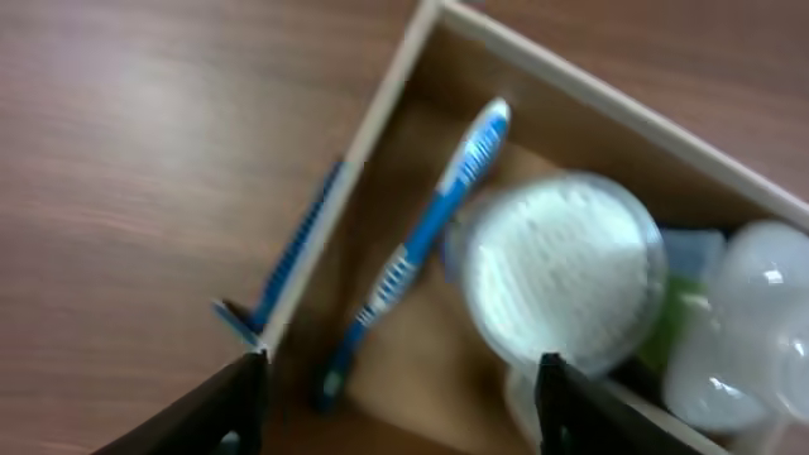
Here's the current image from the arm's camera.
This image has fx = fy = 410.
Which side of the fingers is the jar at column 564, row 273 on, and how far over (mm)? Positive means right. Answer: 59
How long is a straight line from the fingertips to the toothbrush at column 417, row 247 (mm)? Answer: 102
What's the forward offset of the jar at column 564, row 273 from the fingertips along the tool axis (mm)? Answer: 57
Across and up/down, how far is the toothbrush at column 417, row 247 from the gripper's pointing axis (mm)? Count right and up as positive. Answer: 6, -21
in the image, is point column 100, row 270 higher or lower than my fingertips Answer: higher
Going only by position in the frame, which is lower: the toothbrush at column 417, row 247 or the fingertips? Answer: the fingertips
